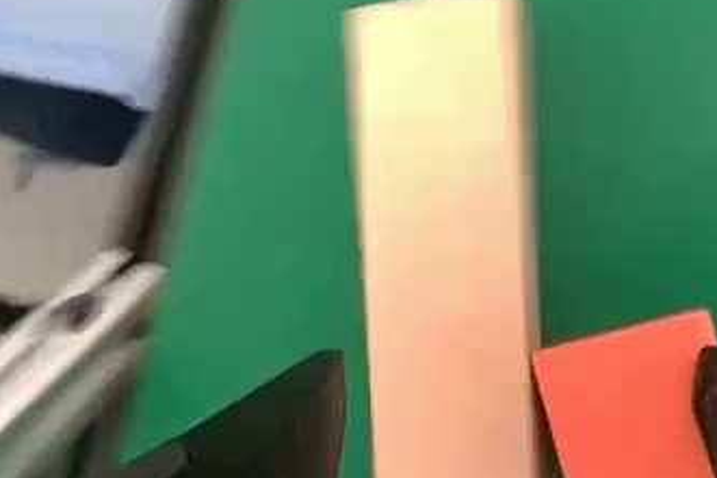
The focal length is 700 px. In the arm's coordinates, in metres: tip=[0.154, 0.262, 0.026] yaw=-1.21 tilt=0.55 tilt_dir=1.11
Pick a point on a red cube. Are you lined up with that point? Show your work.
Red cube: pixel (627, 420)
Going straight down, the gripper lands at: (531, 371)
Gap right in the image ~ 0.014 m
Gap up in the image ~ -0.008 m
Image right, in the arm's axes = (cos(yaw), sin(yaw)) = (cos(-1.21), sin(-1.21)) = (0.353, -0.936)
Image up, in the arm's axes = (-sin(yaw), cos(yaw)) = (0.936, 0.353)
Move = gap right * image right + gap up * image up = 0.014 * (0.353, -0.936) + (-0.008) * (0.936, 0.353) = (-0.003, -0.016) m
New position = tip + move = (0.154, 0.262) + (-0.003, -0.016) = (0.151, 0.246) m
Length of the move = sqrt((-0.003)**2 + (-0.016)**2) = 0.016 m
Lined up (within 0.02 m)? 0.016 < 0.02, so yes
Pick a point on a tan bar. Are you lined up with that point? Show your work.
Tan bar: pixel (438, 297)
Going straight down, the gripper lands at: (531, 371)
Gap right in the image ~ -0.017 m
Gap up in the image ~ 0.012 m
Image right, in the arm's axes = (cos(yaw), sin(yaw)) = (cos(-1.21), sin(-1.21)) = (0.353, -0.936)
Image up, in the arm's axes = (-sin(yaw), cos(yaw)) = (0.936, 0.353)
Move = gap right * image right + gap up * image up = -0.017 * (0.353, -0.936) + 0.012 * (0.936, 0.353) = (0.005, 0.020) m
New position = tip + move = (0.154, 0.262) + (0.005, 0.020) = (0.159, 0.282) m
Length of the move = sqrt(0.005**2 + 0.020**2) = 0.021 m
Lined up (within 0.02 m)? 0.021 >= 0.02, so no
